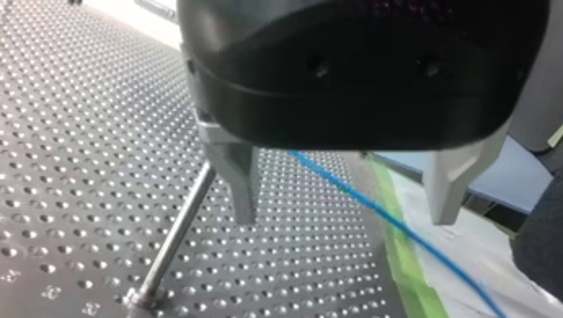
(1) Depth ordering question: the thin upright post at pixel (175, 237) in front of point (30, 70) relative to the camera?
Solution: Yes
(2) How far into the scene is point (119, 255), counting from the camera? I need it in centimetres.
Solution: 29.4 centimetres
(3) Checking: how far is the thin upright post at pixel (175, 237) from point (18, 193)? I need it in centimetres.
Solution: 11.1 centimetres
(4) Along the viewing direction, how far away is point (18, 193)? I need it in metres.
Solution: 0.302 metres
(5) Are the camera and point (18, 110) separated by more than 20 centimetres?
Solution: Yes
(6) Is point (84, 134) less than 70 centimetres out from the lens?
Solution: Yes
